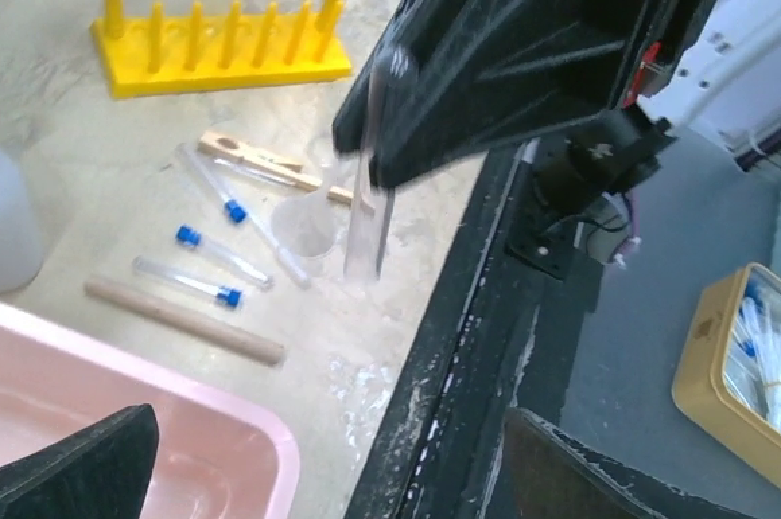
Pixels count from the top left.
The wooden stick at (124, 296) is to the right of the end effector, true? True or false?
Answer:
False
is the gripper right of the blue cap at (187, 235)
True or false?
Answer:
True
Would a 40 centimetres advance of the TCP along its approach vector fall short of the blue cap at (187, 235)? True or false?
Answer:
False
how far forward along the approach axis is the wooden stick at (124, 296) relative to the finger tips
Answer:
Around 21.7 centimetres
